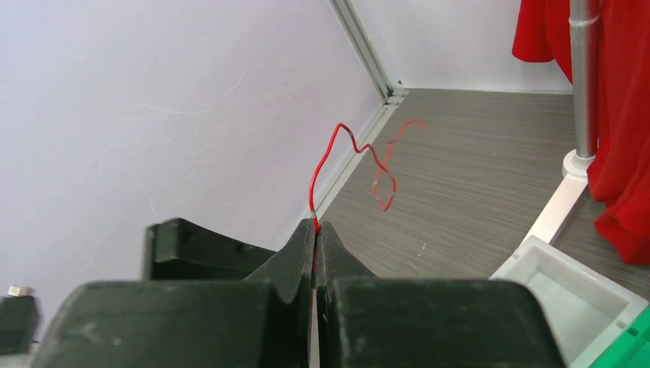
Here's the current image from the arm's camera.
**Question:** How long would a straight line from the point at (x=368, y=126) to the point at (x=116, y=202) be? In centimeters, please. A rough figure will do.
**Answer:** 59 cm

**Question:** Could you figure out which of the point at (x=207, y=274) and the point at (x=649, y=263) is farther away?
**Answer:** the point at (x=649, y=263)

**Question:** Of the point at (x=173, y=205) and the point at (x=368, y=126), which sits deeper in the scene?
**Answer:** the point at (x=368, y=126)

**Question:** What's the camera-distance offset of the point at (x=116, y=202) beyond the point at (x=528, y=260)? In centimeters, please. A rough figure will do.
**Answer:** 13 cm

**Question:** Depth of the point at (x=617, y=309) from the viewer? In centimeters, please. A rough figure will do.
**Answer:** 36 cm

**Question:** how far away is the point at (x=649, y=263) from the point at (x=528, y=260)
In centimeters, please. A rough figure will do.
**Answer:** 13 cm

